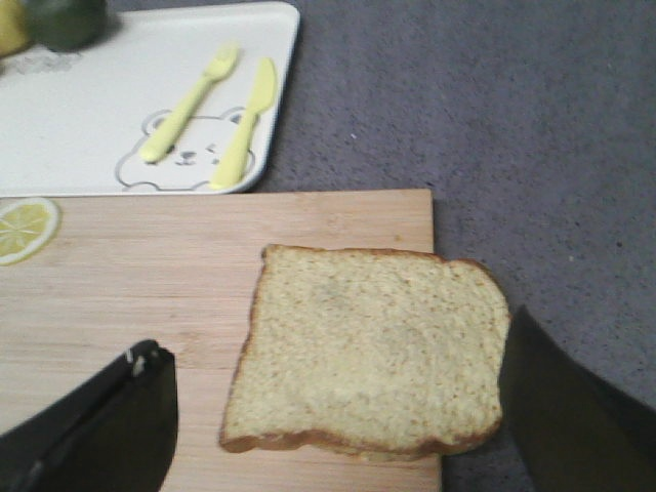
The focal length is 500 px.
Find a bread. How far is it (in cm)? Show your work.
Location: (372, 353)
Endpoints: (360, 454), (371, 249)
Size in pixels = √((371 − 360)² + (454 − 249)²) = 205 px
True size ≈ 11.4 cm
Depth = focal length × true size / size in pixels = 500 × 11.4 / 205 = 27.8 cm
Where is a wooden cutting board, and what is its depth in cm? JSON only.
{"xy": [162, 269], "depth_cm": 33.4}
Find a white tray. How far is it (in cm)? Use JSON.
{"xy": [78, 113], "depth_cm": 46.9}
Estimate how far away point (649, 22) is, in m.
0.45
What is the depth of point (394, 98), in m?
0.43
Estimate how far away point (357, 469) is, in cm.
25.0
